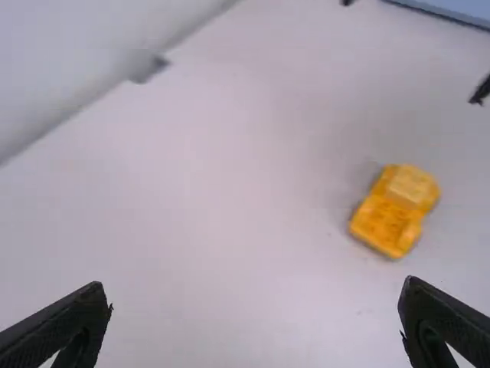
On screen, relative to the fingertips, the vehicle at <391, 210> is higher.
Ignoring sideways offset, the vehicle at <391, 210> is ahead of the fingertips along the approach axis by 17.8 centimetres.
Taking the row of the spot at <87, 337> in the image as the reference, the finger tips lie above it.
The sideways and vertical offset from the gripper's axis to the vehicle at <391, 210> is 13.4 centimetres right and 7.4 centimetres down.
